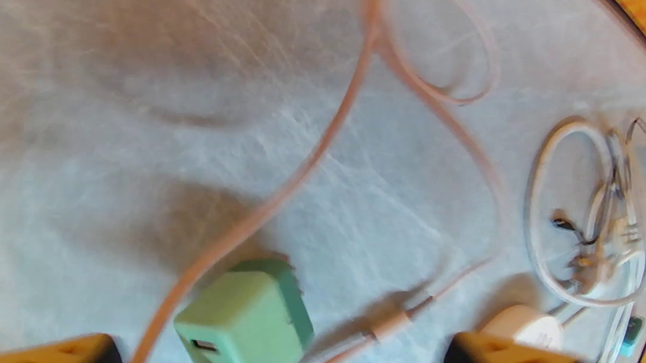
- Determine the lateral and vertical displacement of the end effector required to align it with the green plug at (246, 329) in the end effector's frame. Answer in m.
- Move the gripper 0.002 metres to the left and 0.030 metres down.
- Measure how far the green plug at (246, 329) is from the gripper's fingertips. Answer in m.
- Something like 0.040 metres.
